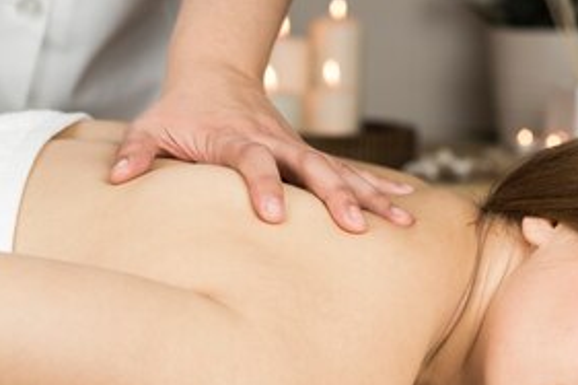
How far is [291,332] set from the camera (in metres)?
1.33

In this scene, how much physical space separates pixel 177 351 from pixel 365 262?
0.86 feet

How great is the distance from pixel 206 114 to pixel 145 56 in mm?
626

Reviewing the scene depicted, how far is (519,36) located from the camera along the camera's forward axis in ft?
11.7

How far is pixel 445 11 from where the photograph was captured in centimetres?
396

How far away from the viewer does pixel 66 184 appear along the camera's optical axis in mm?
1517

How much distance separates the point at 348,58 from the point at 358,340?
6.03 ft

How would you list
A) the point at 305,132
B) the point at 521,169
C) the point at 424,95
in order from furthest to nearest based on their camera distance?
the point at 424,95 > the point at 305,132 > the point at 521,169

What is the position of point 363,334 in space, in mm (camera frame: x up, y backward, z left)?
(-122, -1383, -64)

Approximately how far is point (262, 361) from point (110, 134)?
1.65ft

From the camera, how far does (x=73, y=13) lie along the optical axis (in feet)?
6.81

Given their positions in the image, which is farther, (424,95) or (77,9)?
(424,95)

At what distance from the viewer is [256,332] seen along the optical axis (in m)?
1.30

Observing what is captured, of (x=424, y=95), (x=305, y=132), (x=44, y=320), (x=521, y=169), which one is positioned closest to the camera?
(x=44, y=320)

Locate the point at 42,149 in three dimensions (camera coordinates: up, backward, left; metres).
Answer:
(0.04, -1.61, 0.25)

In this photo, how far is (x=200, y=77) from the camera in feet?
5.47

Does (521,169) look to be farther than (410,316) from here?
Yes

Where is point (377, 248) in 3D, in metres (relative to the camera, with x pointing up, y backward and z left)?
(-0.05, -1.47, -0.08)

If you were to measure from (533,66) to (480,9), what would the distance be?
0.38 m

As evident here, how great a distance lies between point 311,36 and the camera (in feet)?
10.7

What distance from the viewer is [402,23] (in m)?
3.95

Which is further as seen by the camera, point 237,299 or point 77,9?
point 77,9

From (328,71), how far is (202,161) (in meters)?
1.56
